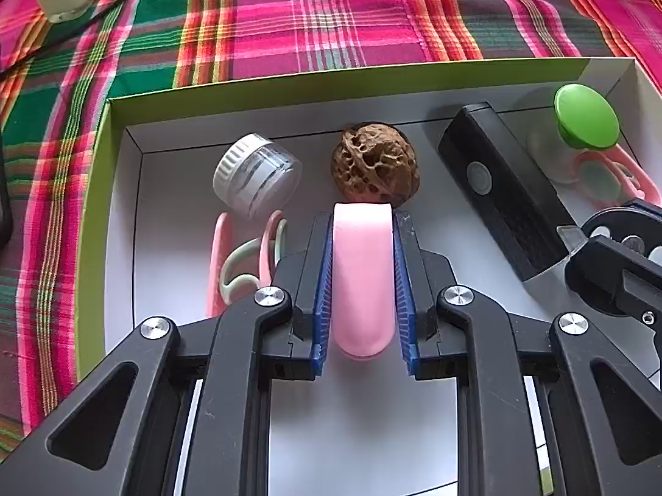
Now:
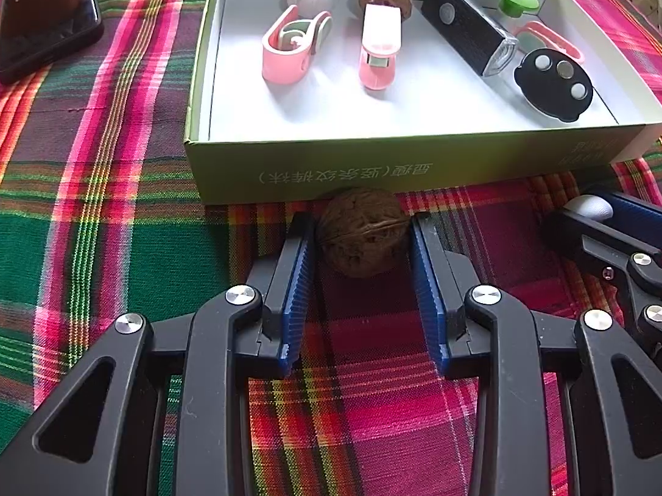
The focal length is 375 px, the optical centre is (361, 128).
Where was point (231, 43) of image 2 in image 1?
[153, 272]
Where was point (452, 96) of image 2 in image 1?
hidden
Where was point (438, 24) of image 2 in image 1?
[467, 188]
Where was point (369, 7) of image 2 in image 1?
[343, 227]
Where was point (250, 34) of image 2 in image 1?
[174, 249]
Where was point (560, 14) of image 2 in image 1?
[639, 111]
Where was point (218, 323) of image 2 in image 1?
on the gripper
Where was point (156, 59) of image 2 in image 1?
[69, 291]
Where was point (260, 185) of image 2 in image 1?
out of view
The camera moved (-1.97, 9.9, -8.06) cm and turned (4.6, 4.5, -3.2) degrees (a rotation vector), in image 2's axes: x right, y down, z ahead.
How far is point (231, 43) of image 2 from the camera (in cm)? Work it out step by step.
In image 1: (153, 272)
Lens distortion: too large to triangulate
Depth ≈ 18.2 cm
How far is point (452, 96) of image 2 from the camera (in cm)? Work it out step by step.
In image 1: hidden, so can't triangulate
Depth ≈ 18.7 cm
